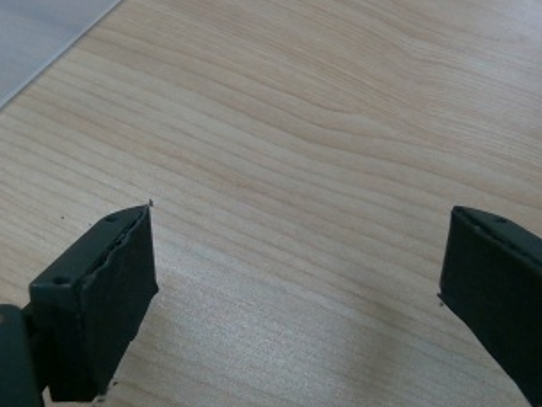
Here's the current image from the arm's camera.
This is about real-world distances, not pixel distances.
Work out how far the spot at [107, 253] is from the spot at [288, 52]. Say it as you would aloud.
Thirteen centimetres
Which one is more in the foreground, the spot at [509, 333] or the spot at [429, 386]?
The spot at [509, 333]
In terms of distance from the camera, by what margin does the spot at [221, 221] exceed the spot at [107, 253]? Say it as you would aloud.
Six centimetres
